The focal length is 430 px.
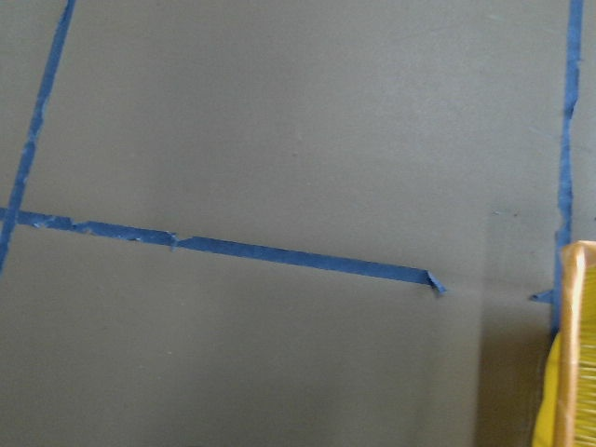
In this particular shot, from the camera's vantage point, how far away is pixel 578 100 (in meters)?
0.319

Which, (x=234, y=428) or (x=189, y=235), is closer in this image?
(x=234, y=428)

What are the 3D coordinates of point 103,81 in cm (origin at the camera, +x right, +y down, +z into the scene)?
(-15.5, -11.1, 34.1)

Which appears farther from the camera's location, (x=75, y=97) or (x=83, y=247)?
(x=75, y=97)

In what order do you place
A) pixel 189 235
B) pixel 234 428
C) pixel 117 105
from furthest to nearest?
pixel 117 105 → pixel 189 235 → pixel 234 428

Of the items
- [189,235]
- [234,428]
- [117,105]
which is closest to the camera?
[234,428]

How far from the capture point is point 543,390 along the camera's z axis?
0.283 metres

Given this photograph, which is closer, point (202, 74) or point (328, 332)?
point (328, 332)

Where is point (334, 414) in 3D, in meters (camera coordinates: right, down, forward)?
(0.024, 0.128, 0.287)

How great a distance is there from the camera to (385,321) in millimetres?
296

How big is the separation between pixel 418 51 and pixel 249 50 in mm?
132

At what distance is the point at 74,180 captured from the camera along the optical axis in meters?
0.326

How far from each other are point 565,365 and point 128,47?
1.212 feet

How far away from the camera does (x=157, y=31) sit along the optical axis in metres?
0.347

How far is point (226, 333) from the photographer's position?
0.984ft

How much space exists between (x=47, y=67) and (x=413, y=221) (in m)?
0.312

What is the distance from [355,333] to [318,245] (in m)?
0.066

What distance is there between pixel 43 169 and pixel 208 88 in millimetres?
140

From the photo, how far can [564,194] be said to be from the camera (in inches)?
12.07

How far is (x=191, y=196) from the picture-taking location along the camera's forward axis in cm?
31.9

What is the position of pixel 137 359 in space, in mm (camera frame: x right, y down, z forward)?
(-112, 96, 299)

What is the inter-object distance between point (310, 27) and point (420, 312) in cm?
23.3

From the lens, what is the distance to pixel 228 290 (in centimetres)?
30.5
